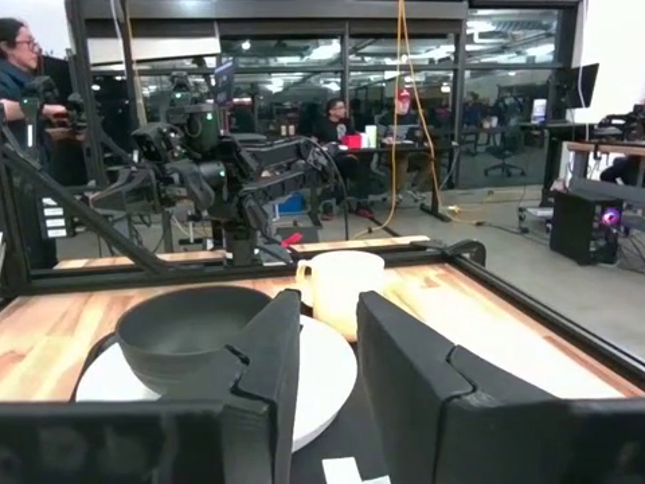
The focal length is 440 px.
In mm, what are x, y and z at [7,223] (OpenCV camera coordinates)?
(-474, -27, 622)

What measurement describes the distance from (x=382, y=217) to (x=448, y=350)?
13.052 feet

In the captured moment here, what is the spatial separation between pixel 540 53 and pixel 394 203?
2.171m

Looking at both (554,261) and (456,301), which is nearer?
(456,301)

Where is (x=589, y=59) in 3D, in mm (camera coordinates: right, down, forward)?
(2118, -1451, 3575)

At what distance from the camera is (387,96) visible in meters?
4.256

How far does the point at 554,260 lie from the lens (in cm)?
300.2

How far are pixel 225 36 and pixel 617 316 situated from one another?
3646 millimetres

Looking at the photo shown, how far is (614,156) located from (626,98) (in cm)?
54.4

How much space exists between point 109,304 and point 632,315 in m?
2.439

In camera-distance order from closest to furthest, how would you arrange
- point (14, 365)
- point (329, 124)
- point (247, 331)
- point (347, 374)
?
point (247, 331)
point (347, 374)
point (14, 365)
point (329, 124)

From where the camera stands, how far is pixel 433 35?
4.239 metres

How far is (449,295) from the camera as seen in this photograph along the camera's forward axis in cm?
63.6

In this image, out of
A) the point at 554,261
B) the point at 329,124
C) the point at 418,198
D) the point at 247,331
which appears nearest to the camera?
the point at 247,331

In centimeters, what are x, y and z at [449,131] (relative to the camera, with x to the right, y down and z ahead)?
(127.1, -112.0, 447.6)

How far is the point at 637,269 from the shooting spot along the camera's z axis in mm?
2837

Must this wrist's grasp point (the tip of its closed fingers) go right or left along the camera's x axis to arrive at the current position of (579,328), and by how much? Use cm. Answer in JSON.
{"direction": "right", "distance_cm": 28.5}

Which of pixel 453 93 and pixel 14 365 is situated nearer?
pixel 14 365

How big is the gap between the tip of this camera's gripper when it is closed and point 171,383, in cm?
28.6

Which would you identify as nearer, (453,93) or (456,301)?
(456,301)

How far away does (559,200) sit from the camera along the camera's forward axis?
10.365ft

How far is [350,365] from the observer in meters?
0.413

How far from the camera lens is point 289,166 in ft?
2.661

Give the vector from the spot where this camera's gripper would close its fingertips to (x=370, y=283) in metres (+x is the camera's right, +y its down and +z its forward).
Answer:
(0.049, 0.028, 0.386)

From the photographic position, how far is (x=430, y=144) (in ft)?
12.665

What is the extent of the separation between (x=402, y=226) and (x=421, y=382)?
3.714 m

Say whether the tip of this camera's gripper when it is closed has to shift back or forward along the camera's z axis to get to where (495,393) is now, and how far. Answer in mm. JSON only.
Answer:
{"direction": "back", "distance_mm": 50}
